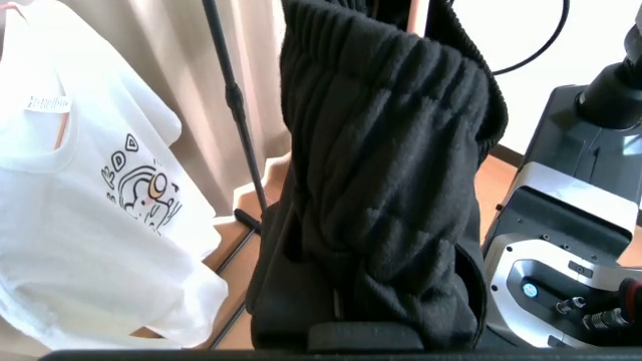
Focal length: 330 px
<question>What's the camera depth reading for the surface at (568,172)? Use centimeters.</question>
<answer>48.8 cm</answer>
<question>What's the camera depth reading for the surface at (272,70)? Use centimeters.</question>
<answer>112.9 cm</answer>
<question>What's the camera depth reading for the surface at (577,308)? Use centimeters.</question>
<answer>38.8 cm</answer>
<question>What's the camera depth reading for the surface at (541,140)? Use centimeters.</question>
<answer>52.3 cm</answer>
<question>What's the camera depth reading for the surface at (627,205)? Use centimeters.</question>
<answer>45.0 cm</answer>
